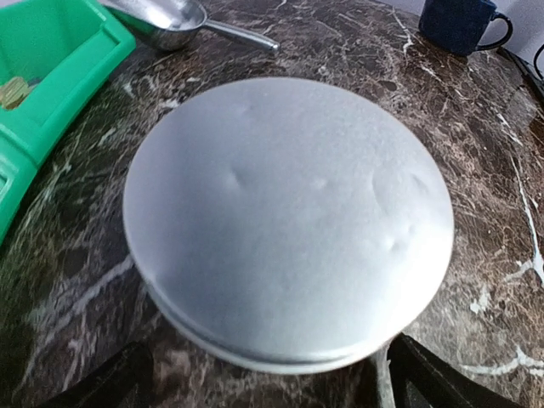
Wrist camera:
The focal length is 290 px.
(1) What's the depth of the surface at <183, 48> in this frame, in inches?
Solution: The z-distance from the camera to the surface at <183, 48> is 8.8 in.
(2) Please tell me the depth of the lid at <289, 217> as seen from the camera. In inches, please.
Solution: The distance from the camera to the lid at <289, 217> comes out to 2.4 in.
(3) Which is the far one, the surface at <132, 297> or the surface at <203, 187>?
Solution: Between the surface at <132, 297> and the surface at <203, 187>, the object deeper in the scene is the surface at <132, 297>.
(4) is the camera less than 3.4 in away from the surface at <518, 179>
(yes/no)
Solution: no
